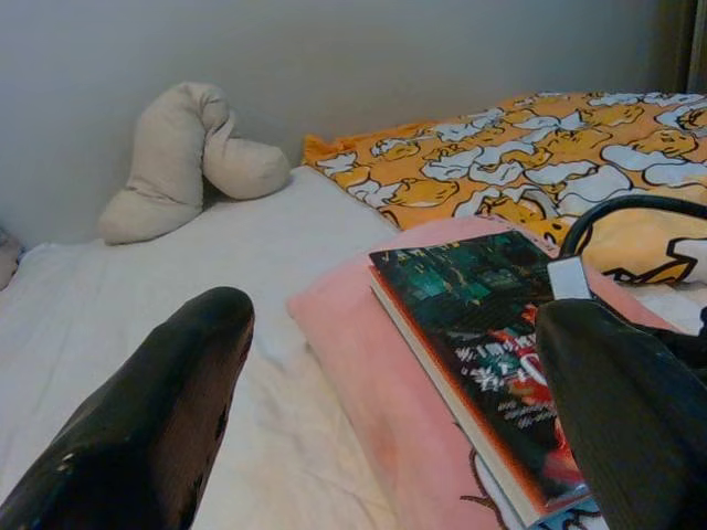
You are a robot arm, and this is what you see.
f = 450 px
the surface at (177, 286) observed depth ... 75.8 centimeters
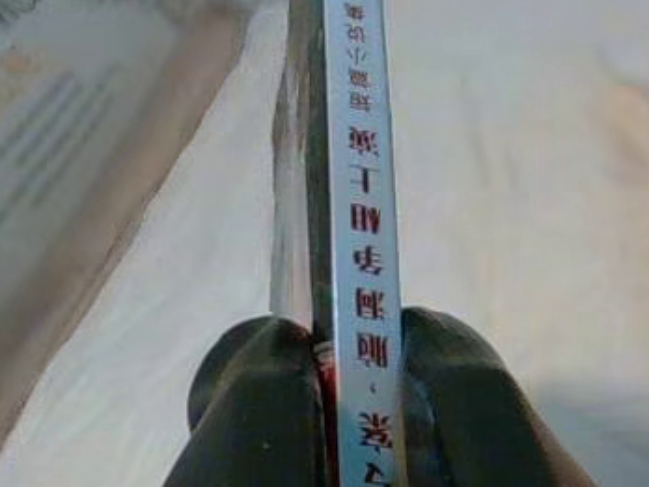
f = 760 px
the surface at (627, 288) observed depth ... 36.7 centimeters
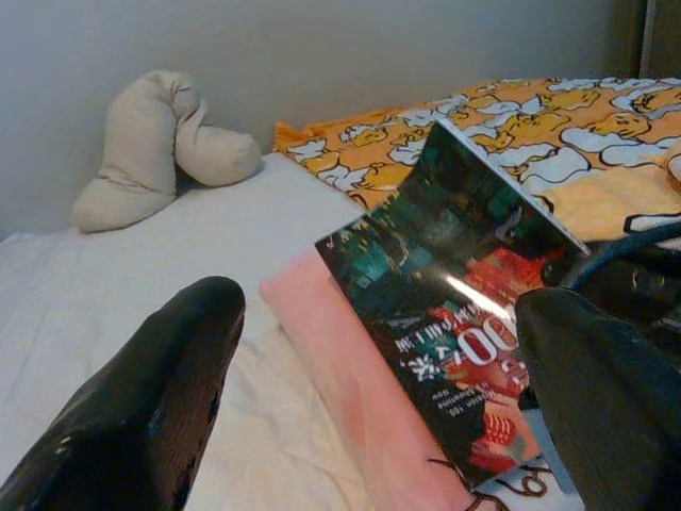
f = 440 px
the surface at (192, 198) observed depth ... 105.9 centimeters
